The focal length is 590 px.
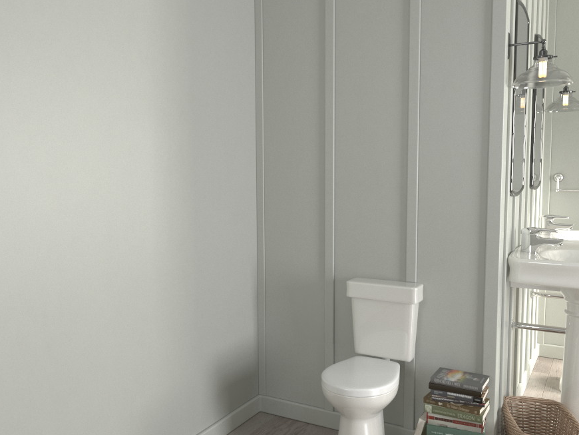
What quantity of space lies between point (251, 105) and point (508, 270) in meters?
1.48

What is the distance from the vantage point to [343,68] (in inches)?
110

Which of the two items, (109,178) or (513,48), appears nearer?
(109,178)

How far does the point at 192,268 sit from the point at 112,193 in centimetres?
60

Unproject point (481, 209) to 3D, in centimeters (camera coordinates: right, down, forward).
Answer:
(81, -3, 257)

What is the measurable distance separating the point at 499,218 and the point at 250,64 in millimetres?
1391

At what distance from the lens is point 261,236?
121 inches

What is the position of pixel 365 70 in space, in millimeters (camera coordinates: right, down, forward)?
(346, -677, 2758)

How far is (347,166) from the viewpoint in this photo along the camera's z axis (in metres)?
2.83

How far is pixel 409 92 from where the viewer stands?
2.66 metres

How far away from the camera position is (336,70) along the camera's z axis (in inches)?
111

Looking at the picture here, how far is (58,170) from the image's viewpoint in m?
1.91

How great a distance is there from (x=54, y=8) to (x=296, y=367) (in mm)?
2035

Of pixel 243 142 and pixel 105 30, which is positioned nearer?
pixel 105 30

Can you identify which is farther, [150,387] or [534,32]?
[534,32]

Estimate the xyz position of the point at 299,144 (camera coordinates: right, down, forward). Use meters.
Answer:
(0.05, -0.36, 2.94)

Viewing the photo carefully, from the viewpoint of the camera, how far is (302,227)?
2970 mm

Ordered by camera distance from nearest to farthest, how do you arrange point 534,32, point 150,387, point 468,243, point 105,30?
point 105,30 < point 150,387 < point 468,243 < point 534,32

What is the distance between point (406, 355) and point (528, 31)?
1.69 meters

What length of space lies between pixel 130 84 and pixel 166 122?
242mm

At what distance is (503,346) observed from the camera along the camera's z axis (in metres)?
2.73

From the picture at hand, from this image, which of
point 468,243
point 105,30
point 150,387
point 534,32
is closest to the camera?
point 105,30

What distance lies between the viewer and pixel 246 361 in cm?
304
